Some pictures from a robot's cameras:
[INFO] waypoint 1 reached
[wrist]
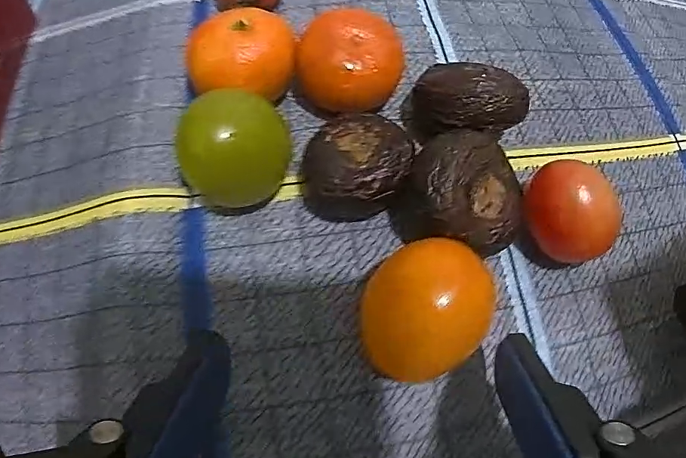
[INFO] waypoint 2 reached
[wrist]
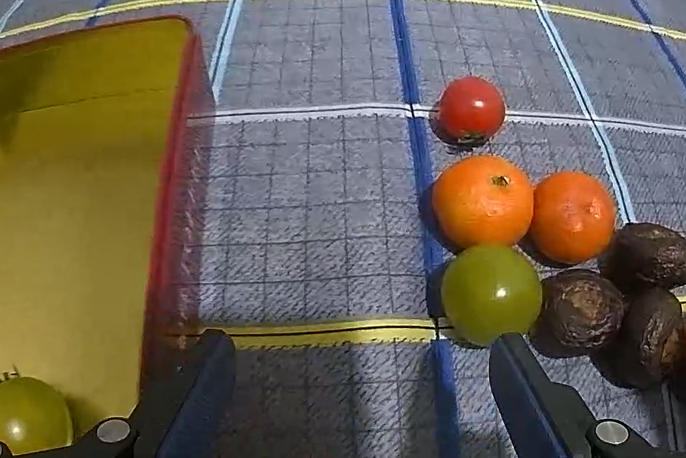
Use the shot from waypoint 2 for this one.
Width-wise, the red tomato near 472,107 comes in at 3.0 cm.
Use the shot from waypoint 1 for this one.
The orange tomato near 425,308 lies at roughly 11.0 cm from the camera.
